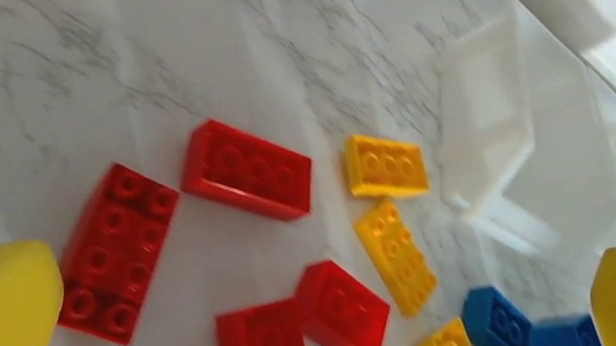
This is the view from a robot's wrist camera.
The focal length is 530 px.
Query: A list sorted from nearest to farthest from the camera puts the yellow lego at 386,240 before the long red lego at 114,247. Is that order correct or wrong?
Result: wrong
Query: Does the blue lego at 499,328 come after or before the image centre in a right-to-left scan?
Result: before
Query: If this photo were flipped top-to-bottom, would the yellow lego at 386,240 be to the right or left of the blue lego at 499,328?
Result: left
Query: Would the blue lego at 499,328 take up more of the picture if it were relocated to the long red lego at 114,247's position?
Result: yes
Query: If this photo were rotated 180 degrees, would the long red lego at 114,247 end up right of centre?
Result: yes
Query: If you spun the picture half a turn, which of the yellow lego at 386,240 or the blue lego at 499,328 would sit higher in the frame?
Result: the blue lego
